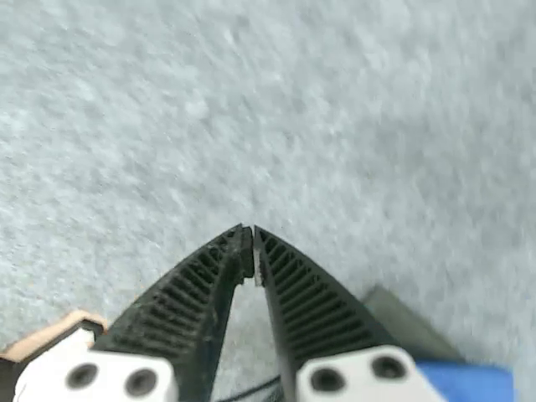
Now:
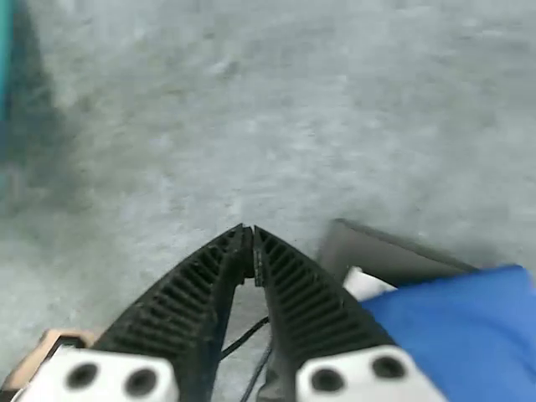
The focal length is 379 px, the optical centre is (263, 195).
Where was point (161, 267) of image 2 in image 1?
hidden
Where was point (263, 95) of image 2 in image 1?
[358, 163]
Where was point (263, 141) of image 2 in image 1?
[342, 199]
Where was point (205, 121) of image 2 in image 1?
[303, 168]
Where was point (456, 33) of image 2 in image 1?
[516, 166]
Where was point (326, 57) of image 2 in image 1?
[418, 151]
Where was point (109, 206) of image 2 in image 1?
[188, 213]
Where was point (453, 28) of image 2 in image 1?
[516, 162]
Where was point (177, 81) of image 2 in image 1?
[295, 129]
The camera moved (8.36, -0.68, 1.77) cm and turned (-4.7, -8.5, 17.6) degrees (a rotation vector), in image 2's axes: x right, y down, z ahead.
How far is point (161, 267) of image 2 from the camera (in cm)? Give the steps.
In image 1: hidden, so can't triangulate
Depth by eye ≈ 24.7 cm
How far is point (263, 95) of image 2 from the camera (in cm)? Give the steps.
In image 1: (358, 163)
Lens distortion: small
Without the rotation = (358, 163) rotated by (4.7, 8.5, -17.6) degrees = (401, 92)
Parallax in x = 401 - 263 = 138 px
Pixels from centre = 401 - 263 = 138 px
Depth = (focal length · move right - pixels from centre · move ahead) / parallax = (379 · 8.36 - 138 · 1.77) / 138 = (3168.44 - 244.26) / 138 = 2924.18 / 138 = 21.2 cm
